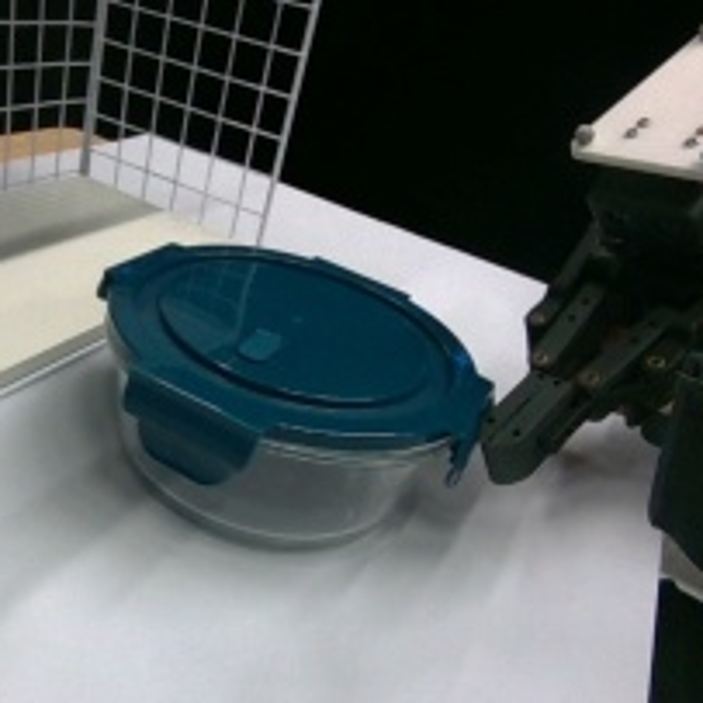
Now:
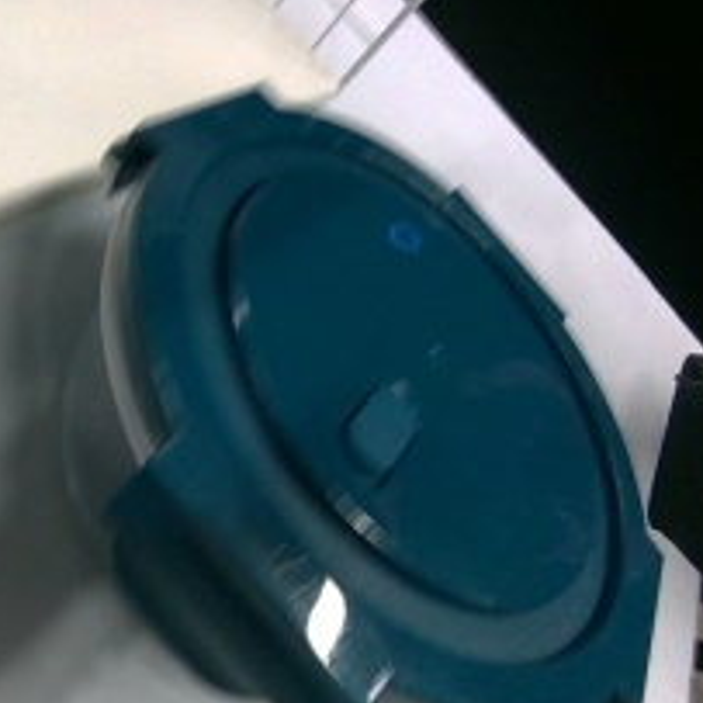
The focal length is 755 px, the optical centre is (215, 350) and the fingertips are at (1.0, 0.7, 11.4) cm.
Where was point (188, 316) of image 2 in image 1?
[147, 329]
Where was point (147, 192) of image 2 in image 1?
[114, 294]
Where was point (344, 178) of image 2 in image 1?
[224, 265]
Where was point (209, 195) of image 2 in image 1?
[148, 289]
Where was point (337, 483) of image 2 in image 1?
[240, 368]
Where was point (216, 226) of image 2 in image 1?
[153, 299]
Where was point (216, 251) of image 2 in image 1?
[155, 307]
